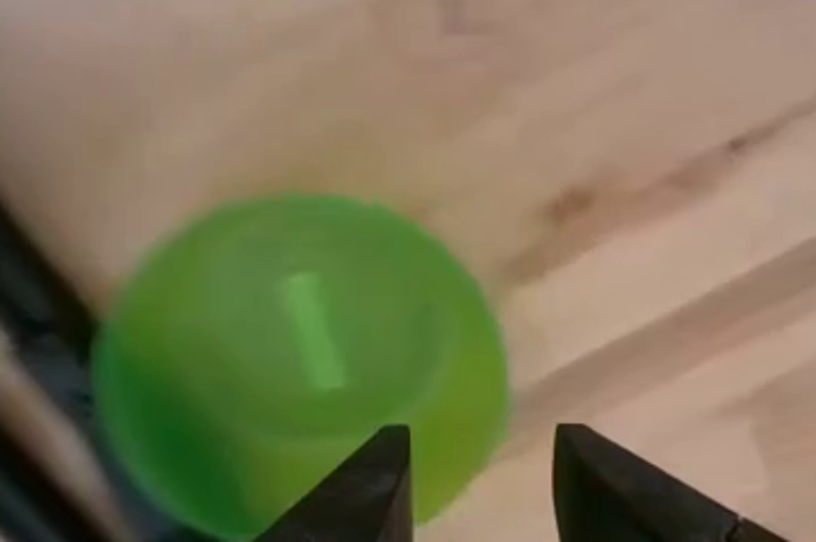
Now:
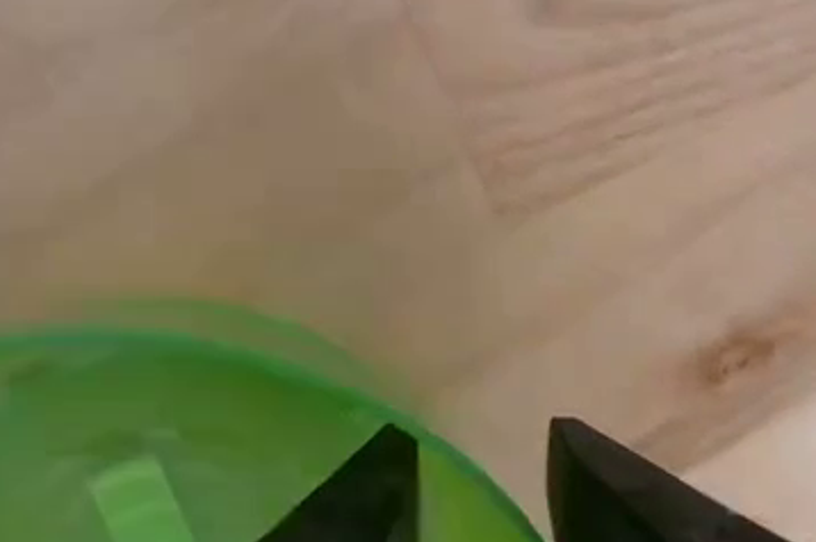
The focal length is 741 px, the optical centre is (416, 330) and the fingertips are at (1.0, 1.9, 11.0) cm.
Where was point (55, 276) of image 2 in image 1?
[224, 169]
